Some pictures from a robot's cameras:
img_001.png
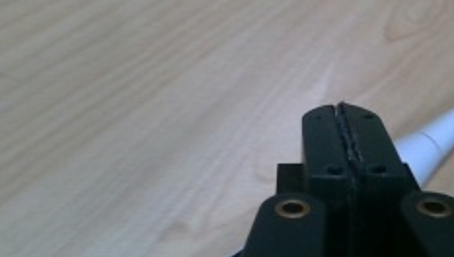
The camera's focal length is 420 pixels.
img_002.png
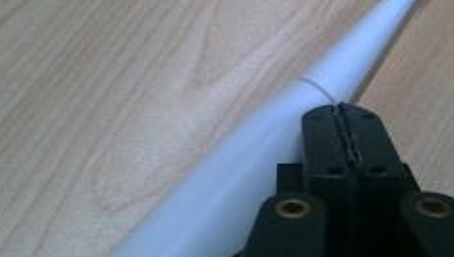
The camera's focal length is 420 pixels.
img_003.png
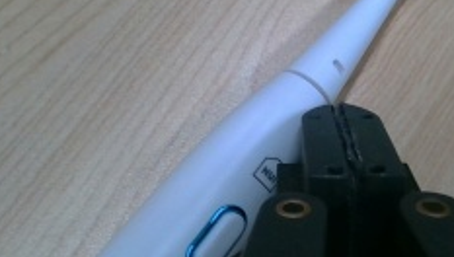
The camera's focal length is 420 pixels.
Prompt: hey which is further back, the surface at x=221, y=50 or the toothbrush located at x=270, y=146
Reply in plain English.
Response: I'd go with the surface at x=221, y=50.

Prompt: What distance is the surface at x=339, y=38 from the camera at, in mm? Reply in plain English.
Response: Approximately 101 mm.

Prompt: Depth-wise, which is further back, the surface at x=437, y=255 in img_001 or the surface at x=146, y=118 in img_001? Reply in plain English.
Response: The surface at x=146, y=118 in img_001 is the farther one.

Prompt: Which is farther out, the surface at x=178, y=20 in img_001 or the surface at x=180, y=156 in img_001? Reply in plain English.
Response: The surface at x=178, y=20 in img_001, by depth.

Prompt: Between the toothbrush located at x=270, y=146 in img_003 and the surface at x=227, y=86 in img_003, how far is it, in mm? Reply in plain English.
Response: approx 35 mm

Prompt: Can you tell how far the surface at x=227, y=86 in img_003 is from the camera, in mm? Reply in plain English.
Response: Estimated at 122 mm.

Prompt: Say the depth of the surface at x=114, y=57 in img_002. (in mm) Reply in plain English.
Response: About 128 mm.

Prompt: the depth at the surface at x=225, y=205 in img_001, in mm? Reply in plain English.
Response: Estimated at 162 mm.

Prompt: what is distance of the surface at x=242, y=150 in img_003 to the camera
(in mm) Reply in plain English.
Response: Estimated at 91 mm.

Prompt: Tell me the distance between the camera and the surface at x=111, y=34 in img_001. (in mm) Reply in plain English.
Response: That's 193 mm.

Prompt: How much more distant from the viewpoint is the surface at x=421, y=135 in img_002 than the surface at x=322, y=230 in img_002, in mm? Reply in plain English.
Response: The surface at x=421, y=135 in img_002 is farther by 59 mm.

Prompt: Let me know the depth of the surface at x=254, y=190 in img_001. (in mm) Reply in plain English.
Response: Somewhere near 165 mm.

